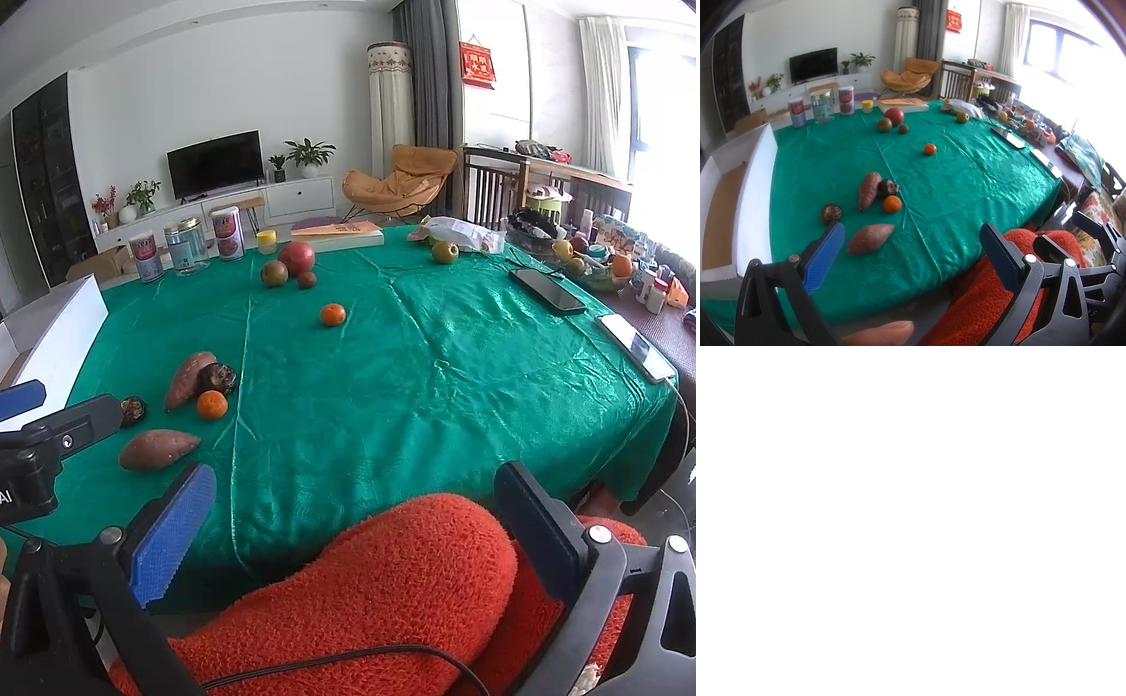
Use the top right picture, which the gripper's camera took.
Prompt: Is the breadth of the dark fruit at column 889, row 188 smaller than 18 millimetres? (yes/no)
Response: no

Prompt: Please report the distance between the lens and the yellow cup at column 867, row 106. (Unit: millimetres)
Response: 612 millimetres, roughly.

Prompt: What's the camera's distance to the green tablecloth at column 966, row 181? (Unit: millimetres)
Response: Estimated at 367 millimetres.

